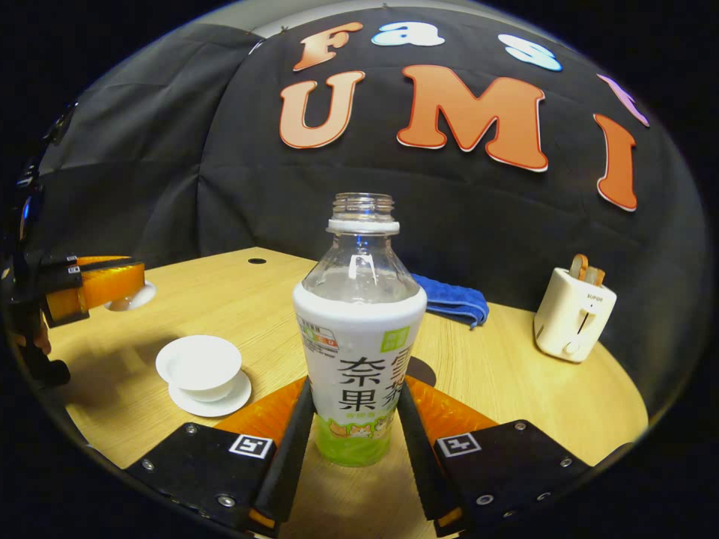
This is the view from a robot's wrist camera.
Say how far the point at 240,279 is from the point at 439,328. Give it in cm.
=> About 43.7 cm
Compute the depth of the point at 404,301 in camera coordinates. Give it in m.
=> About 0.088 m
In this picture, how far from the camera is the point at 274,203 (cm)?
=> About 68.7 cm
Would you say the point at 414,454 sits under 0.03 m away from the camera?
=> No
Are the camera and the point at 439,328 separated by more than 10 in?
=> Yes
